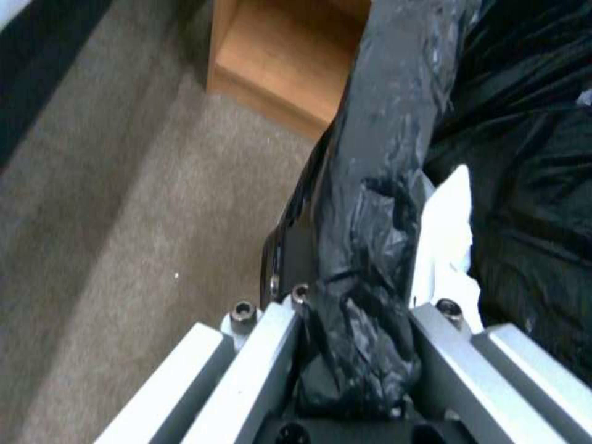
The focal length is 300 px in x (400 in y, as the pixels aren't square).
> What distance separates the spot at (541, 258) from the camera?
About 0.189 m.
> Depth comparison between the spot at (550, 285) and the spot at (79, 382): which is farther?
The spot at (79, 382).
> What distance is the spot at (266, 212) from the camera at?
About 0.586 m.
> Need the farther of the spot at (255, 142) and the spot at (527, 208) from the camera.
The spot at (255, 142).
> Give me the depth of the spot at (75, 76).
About 0.542 m.
> How long would a straight line from the spot at (550, 285) to the spot at (79, 382) be?
About 0.523 m.
> Distance between the spot at (255, 142) and the spot at (527, 208) please
About 0.506 m.
